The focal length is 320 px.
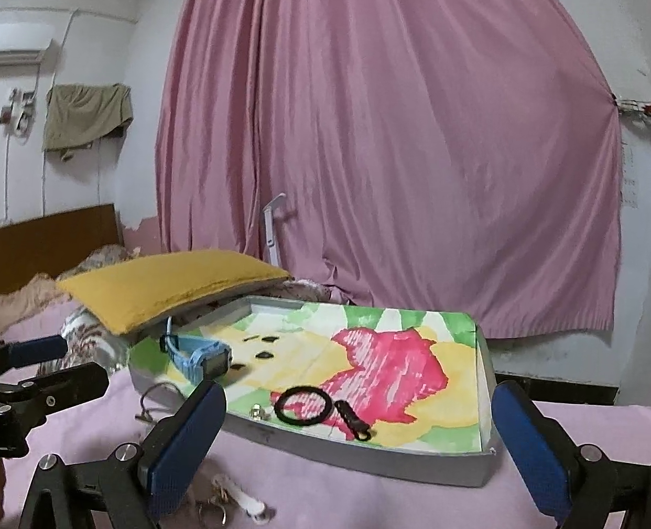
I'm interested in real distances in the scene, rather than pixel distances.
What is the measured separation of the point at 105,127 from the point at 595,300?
3.285 metres

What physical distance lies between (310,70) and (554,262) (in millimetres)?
1347

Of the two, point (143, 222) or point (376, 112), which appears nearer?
point (376, 112)

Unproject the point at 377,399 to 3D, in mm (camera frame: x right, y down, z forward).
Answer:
(47, 125, 277)

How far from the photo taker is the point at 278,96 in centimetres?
143.2

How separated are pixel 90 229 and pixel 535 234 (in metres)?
2.860

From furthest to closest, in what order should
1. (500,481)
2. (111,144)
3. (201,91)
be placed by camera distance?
1. (111,144)
2. (201,91)
3. (500,481)

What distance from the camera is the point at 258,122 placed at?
1457 mm

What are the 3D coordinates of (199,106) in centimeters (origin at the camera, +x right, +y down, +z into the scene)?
(-74.1, -91.8, 160.6)

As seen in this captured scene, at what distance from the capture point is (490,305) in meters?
1.185

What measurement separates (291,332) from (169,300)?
338mm

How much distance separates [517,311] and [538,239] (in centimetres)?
30.5

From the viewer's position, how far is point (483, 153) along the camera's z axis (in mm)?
1052

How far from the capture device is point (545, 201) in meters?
0.979

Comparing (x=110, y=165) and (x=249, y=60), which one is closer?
(x=249, y=60)

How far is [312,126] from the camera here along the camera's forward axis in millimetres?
1373

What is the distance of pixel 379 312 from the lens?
423mm

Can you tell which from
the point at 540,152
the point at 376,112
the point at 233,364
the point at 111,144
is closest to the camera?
the point at 233,364

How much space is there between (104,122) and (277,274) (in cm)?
224.4

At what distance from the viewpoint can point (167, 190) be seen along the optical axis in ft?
6.108

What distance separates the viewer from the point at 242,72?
141.6cm

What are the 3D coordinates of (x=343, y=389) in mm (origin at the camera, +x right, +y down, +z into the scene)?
(16, 121, 298)
